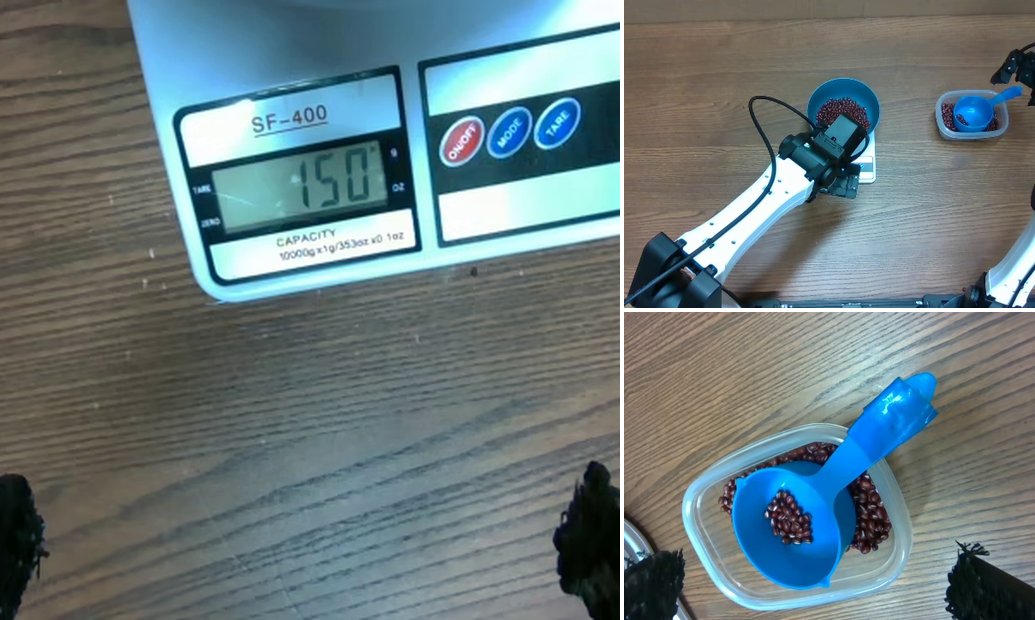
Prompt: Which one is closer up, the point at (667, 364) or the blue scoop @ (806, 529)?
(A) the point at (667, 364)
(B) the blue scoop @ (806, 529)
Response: B

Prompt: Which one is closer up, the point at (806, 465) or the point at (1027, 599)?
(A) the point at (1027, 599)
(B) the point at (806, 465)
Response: A

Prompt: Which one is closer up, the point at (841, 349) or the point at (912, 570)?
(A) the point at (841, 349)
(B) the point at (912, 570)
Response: A

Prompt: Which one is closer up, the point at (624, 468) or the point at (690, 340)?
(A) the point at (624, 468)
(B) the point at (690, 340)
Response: B

